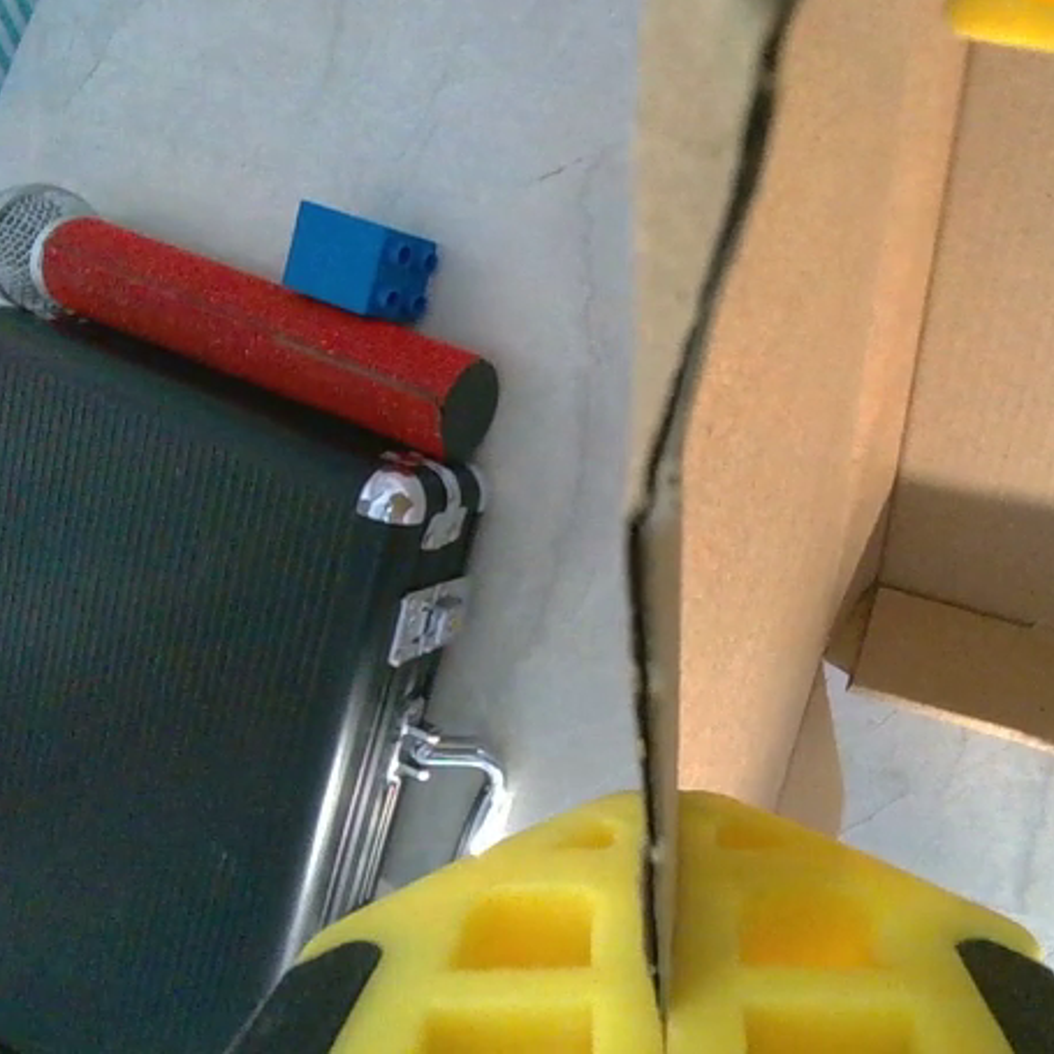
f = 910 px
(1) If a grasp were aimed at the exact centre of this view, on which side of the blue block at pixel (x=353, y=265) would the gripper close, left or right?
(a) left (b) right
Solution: b
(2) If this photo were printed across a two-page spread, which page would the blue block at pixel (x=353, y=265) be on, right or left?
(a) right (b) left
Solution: b
